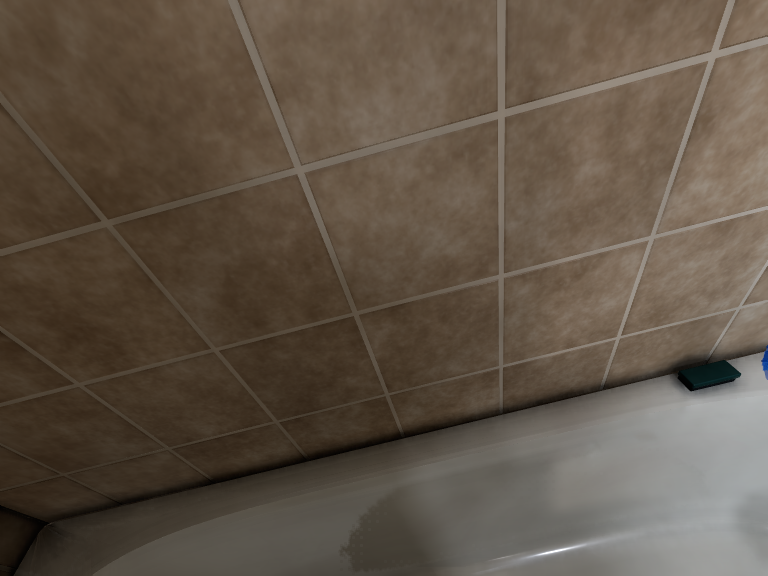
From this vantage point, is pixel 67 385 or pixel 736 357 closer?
pixel 67 385

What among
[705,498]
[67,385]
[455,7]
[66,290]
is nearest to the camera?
[455,7]

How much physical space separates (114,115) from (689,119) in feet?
1.780

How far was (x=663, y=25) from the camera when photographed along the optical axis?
0.285 metres

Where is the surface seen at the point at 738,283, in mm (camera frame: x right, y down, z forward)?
(542, -7, 506)

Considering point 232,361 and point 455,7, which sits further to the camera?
point 232,361

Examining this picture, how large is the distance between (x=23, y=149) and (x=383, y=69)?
313 mm

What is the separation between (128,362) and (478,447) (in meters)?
0.575

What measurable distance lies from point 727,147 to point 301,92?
45.5 centimetres

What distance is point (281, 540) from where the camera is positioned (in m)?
0.677

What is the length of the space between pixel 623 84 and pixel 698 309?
42.4 centimetres

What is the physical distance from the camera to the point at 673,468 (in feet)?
2.231

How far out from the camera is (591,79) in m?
0.304

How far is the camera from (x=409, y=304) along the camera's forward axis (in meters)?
0.447

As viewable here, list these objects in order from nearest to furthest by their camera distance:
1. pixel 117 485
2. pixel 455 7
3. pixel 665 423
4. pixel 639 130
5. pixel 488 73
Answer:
1. pixel 455 7
2. pixel 488 73
3. pixel 639 130
4. pixel 665 423
5. pixel 117 485

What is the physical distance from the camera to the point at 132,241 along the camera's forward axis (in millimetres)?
343

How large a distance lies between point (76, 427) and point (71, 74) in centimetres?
52.1

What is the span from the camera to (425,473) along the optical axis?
614 mm

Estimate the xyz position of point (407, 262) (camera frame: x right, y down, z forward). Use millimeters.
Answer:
(29, -31, 404)

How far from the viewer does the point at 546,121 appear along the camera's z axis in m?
0.322

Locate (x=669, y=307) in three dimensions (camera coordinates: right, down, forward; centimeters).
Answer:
(44.9, 3.1, 52.1)

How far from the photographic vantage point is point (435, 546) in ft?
2.473
